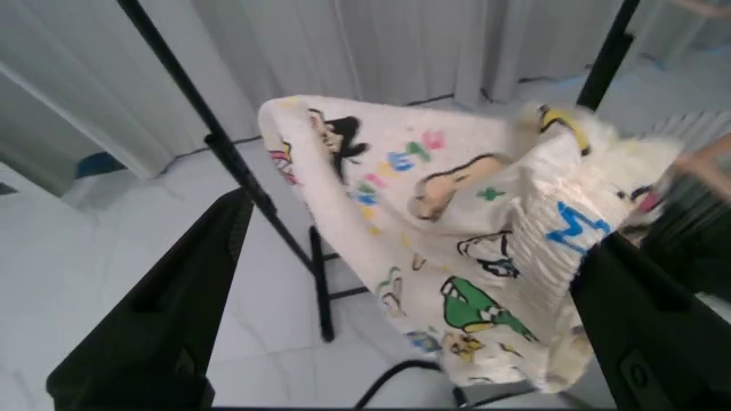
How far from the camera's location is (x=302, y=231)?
137.2cm

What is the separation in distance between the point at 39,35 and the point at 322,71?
2.757 feet

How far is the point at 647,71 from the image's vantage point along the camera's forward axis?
1.51 meters

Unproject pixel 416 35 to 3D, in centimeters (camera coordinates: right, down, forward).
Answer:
(18.8, -60.8, 130.9)

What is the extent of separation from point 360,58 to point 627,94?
1.08 meters

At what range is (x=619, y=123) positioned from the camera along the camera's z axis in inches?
55.42

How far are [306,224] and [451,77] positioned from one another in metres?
0.82

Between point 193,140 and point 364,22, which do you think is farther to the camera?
point 193,140

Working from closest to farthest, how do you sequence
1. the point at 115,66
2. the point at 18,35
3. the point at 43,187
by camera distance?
1. the point at 18,35
2. the point at 115,66
3. the point at 43,187

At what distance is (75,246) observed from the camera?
1458 mm

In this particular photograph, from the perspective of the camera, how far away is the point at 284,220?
1.40m

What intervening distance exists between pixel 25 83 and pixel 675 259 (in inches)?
77.51

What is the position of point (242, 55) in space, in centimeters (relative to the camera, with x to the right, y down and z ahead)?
(-40.3, -51.1, 123.9)

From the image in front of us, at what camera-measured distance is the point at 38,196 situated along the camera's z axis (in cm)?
143.2

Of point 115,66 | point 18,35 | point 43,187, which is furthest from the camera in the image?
point 43,187

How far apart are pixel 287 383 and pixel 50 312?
0.94 meters

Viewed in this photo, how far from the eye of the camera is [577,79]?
1.54 metres

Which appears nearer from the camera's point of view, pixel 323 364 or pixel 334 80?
pixel 323 364

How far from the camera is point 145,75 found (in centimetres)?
125.5

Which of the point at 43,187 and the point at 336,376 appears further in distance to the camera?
the point at 43,187

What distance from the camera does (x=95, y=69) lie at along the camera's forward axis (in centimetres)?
118.5

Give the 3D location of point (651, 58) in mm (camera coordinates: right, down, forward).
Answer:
(1176, -609, 1502)

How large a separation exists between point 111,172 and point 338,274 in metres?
1.15
